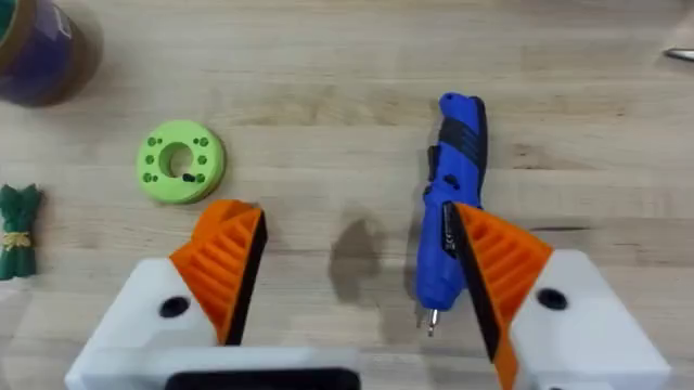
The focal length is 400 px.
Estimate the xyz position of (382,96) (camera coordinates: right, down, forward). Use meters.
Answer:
(0.032, -0.098, 0.420)

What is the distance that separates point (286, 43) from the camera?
0.439 metres

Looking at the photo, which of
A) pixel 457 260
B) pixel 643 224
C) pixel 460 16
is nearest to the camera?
pixel 457 260

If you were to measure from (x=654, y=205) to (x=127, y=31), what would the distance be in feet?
1.939

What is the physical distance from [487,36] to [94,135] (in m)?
0.444

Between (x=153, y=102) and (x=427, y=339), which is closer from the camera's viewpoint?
(x=427, y=339)

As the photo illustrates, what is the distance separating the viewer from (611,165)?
389mm

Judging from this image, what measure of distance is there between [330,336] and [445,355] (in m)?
0.111

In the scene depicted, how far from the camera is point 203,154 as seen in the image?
1.331ft

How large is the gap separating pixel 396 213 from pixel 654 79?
0.959 feet

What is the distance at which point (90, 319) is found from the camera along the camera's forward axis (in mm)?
412

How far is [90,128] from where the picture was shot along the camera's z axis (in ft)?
1.461

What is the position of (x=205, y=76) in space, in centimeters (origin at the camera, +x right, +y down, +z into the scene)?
(-16.3, -12.6, 44.2)

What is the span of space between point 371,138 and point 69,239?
0.343 m

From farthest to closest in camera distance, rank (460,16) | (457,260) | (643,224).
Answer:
1. (460,16)
2. (643,224)
3. (457,260)

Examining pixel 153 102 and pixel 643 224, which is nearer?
pixel 643 224

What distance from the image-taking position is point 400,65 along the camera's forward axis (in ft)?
1.390

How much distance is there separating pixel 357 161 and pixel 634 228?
0.274 metres

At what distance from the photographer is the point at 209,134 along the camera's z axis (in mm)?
409

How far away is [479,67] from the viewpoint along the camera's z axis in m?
0.416

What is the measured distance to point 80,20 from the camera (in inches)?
18.44

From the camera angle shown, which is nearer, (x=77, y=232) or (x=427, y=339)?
(x=427, y=339)

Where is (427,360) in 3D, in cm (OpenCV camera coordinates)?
(7.2, 16.3, 37.6)
